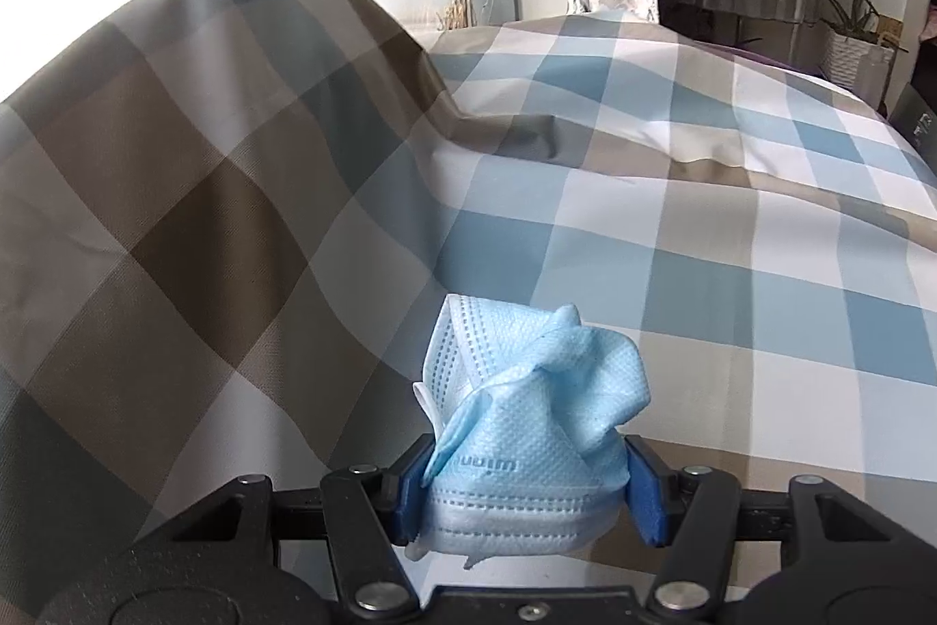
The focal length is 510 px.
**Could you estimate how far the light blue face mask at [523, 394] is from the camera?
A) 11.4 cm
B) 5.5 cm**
A

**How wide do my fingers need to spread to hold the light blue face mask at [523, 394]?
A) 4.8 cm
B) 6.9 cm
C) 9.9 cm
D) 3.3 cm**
A

